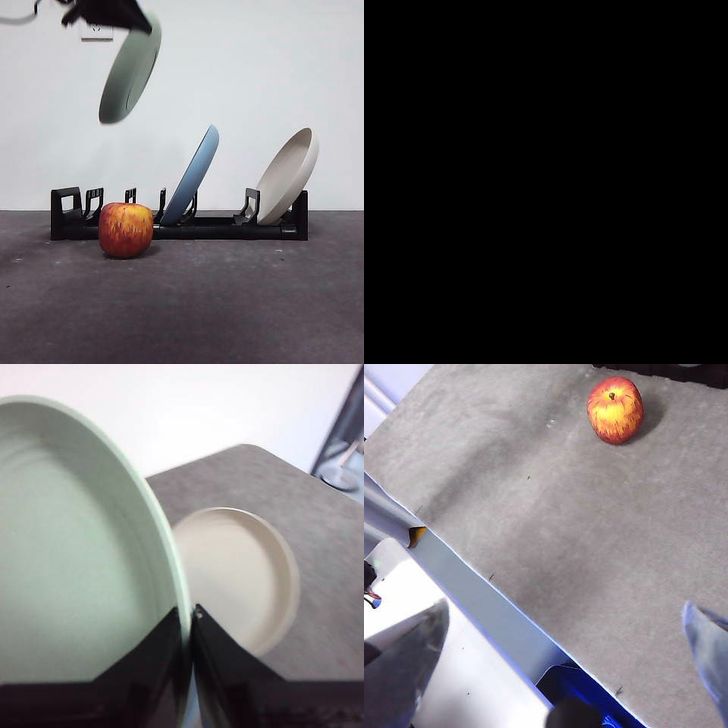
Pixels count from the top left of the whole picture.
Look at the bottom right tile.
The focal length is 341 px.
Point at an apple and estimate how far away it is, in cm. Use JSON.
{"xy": [615, 409], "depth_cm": 40.7}
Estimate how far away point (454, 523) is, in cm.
52.1
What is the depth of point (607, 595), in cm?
37.1
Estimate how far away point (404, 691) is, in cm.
10.1
